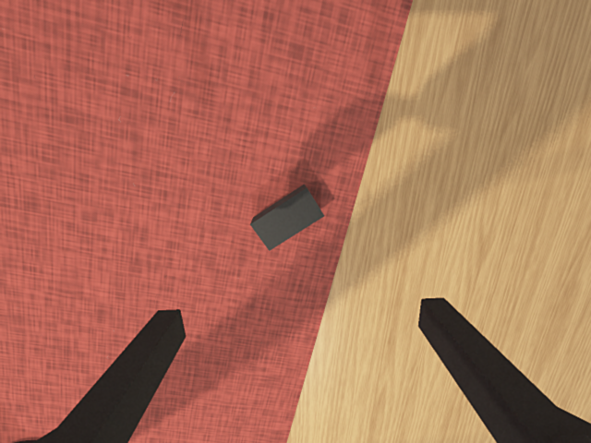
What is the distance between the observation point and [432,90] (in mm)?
192

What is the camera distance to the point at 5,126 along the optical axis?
7.14 inches

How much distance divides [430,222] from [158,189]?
0.729 ft

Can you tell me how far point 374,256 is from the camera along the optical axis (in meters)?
0.224

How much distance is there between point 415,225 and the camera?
21.9cm

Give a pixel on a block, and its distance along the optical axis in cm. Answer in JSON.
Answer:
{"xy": [286, 218], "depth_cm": 18.7}

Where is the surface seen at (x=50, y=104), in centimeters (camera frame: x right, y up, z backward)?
(-17.0, 8.1, -17.9)

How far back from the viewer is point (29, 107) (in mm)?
179

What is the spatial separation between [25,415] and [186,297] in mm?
203

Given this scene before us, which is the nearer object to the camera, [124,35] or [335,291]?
[124,35]

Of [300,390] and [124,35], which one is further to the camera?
[300,390]

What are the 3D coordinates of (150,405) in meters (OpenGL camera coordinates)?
(-0.141, -0.179, -0.252)

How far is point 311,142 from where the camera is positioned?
0.196 m

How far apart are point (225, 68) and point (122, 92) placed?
7.4cm

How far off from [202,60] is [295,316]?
8.43 inches

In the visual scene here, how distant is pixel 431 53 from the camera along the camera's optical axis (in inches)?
7.29

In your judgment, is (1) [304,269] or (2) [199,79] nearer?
(2) [199,79]

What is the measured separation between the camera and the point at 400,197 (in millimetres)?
212
